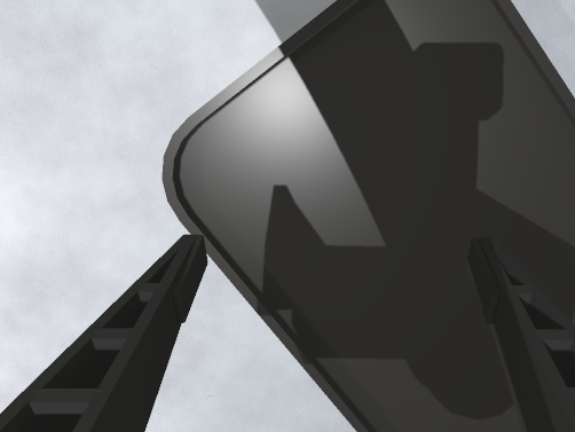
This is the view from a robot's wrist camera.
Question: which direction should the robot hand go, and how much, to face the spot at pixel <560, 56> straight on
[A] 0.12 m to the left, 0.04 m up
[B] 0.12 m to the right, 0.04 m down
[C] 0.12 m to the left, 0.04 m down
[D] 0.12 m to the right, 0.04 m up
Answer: [D] 0.12 m to the right, 0.04 m up

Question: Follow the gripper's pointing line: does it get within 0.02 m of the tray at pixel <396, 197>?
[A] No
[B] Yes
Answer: [A] No

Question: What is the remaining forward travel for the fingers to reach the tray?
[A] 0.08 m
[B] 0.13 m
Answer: [A] 0.08 m

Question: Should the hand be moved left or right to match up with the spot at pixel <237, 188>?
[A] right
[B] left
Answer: [B] left

